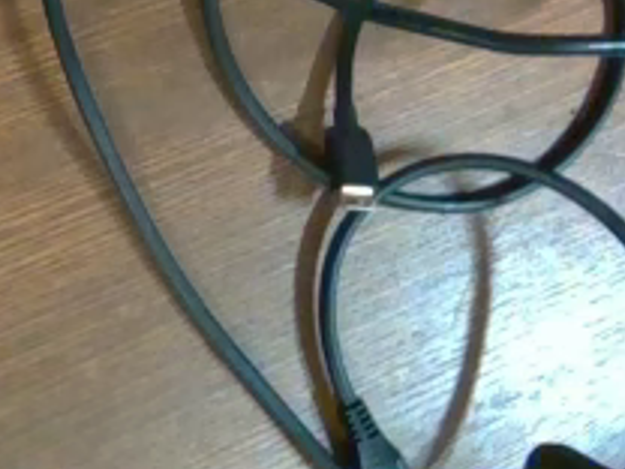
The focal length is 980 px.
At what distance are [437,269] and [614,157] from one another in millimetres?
85

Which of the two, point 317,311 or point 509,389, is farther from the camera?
point 509,389

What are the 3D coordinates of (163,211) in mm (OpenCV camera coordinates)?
(-47, -7, 306)

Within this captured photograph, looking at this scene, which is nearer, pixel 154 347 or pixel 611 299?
pixel 154 347

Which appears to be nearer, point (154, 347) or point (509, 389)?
point (154, 347)

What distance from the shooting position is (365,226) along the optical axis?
1.112 feet

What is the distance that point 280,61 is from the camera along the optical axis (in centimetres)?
32.7

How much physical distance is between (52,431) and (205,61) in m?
0.125

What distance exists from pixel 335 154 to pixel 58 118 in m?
0.092

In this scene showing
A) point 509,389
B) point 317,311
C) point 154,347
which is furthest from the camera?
point 509,389

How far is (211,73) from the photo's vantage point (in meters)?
0.315

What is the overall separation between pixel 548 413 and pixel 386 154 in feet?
0.344

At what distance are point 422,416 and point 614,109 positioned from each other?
5.31 inches

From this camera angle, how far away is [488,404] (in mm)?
357

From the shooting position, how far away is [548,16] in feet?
1.239

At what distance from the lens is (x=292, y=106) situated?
1.079ft

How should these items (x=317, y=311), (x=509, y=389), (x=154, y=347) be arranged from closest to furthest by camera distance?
(x=154, y=347) < (x=317, y=311) < (x=509, y=389)

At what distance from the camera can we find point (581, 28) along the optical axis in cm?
38.4

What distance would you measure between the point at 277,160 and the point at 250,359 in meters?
0.064

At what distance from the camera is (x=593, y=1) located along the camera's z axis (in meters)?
0.387

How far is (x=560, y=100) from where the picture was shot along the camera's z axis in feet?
1.240

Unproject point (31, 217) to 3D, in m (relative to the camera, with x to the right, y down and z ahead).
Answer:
(-0.084, -0.004, 0.286)

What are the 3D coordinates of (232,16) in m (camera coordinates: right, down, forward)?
(-0.026, -0.071, 0.320)
